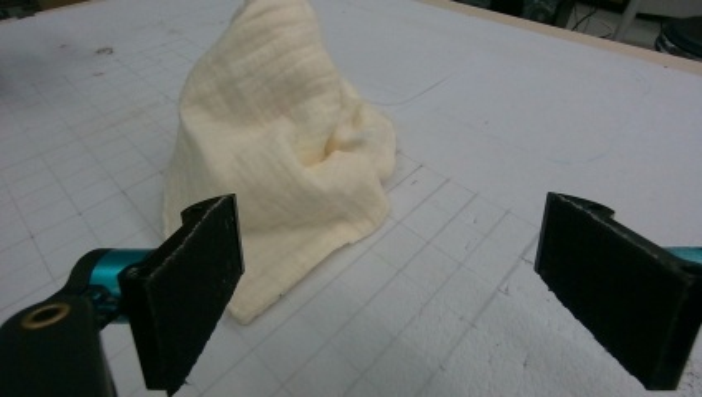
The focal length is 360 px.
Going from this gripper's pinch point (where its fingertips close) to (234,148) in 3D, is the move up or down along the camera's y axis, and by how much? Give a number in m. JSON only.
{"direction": "up", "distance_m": 0.031}

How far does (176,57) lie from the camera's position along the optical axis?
1.152ft

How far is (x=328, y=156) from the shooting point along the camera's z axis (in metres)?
0.195

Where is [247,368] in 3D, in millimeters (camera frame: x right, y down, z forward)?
(-41, 67, 141)

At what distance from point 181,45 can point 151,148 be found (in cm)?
18.1

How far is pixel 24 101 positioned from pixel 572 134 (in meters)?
0.427

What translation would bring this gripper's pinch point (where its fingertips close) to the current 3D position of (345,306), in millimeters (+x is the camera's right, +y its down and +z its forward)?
(-11, 42, 47)

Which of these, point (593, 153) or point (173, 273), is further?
point (593, 153)

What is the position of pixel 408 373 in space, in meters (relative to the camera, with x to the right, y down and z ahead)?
(0.022, 0.068, 0.139)

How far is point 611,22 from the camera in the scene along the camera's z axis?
1470 mm

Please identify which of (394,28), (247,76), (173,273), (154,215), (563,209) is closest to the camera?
(173,273)

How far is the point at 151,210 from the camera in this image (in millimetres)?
203

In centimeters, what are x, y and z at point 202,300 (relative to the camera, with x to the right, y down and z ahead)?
(-3.2, 2.2, 7.8)

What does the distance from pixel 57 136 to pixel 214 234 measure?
25.4 cm

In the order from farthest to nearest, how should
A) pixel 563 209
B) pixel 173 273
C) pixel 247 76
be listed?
pixel 247 76
pixel 563 209
pixel 173 273

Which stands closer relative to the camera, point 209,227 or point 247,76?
point 209,227

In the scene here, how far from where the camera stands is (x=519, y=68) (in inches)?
12.72

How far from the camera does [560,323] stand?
0.152m

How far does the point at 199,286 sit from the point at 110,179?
0.190 m

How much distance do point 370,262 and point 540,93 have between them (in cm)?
21.8

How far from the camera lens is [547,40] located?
1.207 feet

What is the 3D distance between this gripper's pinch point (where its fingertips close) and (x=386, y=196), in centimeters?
9.8

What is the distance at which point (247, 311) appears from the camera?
15.7cm

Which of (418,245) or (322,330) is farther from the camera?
(418,245)

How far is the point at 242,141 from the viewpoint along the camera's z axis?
0.180m

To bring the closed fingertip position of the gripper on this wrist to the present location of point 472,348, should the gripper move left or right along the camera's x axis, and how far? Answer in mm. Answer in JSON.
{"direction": "right", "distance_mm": 41}

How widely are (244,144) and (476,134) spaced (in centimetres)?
15.9
